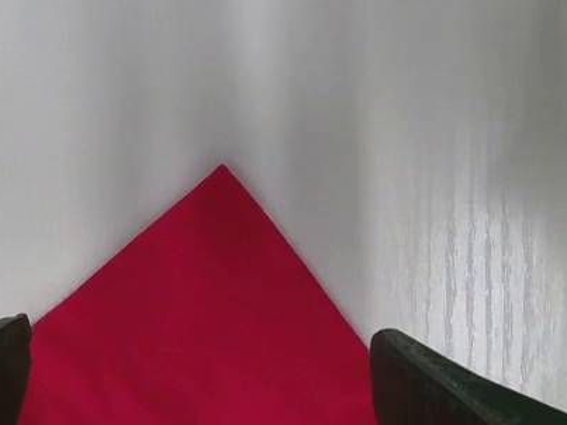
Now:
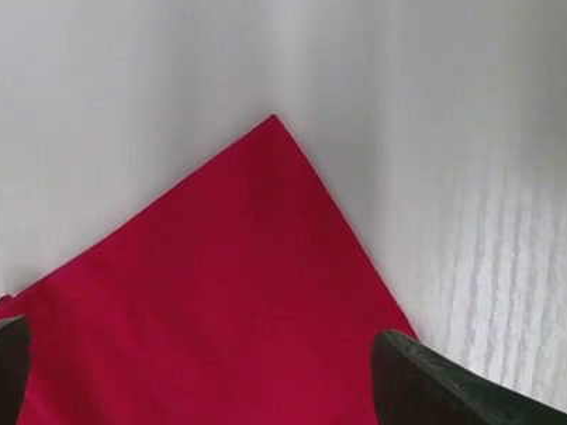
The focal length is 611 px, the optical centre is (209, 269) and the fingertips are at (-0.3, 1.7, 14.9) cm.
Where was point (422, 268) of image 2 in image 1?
[393, 313]
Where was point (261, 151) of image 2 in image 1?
[211, 204]
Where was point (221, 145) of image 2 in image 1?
[169, 202]
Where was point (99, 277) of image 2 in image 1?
[54, 348]
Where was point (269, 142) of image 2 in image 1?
[219, 194]
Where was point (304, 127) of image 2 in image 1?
[257, 172]
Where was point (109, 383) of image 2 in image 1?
out of view
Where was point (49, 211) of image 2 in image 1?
[0, 280]
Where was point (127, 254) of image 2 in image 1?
[81, 321]
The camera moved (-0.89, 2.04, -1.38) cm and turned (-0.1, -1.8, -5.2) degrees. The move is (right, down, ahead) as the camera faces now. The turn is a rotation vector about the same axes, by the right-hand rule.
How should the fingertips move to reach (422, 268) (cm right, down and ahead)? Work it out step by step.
Same point in image 1: (393, 313)
Lens distortion: small
Corrected for the turn = (393, 313) rotated by (0.1, 1.8, 5.2) degrees = (409, 330)
Disparity in y = 330 − 268 = 62 px
Pixels from centre = 330 − 269 = 61 px
Depth = (focal length × move down − pixels from centre × move ahead) ÷ disparity = (611 × 2.04 − 61 × (-1.38)) ÷ 62 = (1246.44 − (-84.18)) ÷ 62 = 1330.62 ÷ 62 = 21.5 cm
Right of the camera = (x − centre x) × depth ÷ focal length = (422 − 209) × 21.5 ÷ 611 = 7.5 cm
Down from the camera = (y − centre y) × depth ÷ focal length = (268 − 269) × 21.5 ÷ 611 = 0.0 cm
Offset = (right, down, depth) − fingertips = (7.5, 0.0, 21.5) − (-0.3, 1.7, 14.9) = (7.8, -1.7, 6.6) cm
Between the fingers? no
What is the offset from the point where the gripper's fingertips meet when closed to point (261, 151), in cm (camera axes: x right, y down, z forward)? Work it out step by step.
Same point in image 1: (211, 204)
Lens distortion: small
Corrected for the turn = (211, 204) rotated by (0.1, 1.8, 5.2) degrees = (236, 204)
Disparity in y = 204 − 151 = 53 px
Pixels from centre = 204 − 269 = -65 px
Depth = (focal length × move down − pixels from centre × move ahead) ÷ disparity = (611 × 2.04 − (-65) × (-1.38)) ÷ 53 = (1246.44 − 89.7) ÷ 53 = 1156.74 ÷ 53 = 21.8 cm
Right of the camera = (x − centre x) × depth ÷ focal length = (261 − 209) × 21.8 ÷ 611 = 1.9 cm
Down from the camera = (y − centre y) × depth ÷ focal length = (151 − 269) × 21.8 ÷ 611 = -4.2 cm
Offset = (right, down, depth) − fingertips = (1.9, -4.2, 21.8) − (-0.3, 1.7, 14.9) = (2.2, -5.9, 6.9) cm
Between the fingers? no
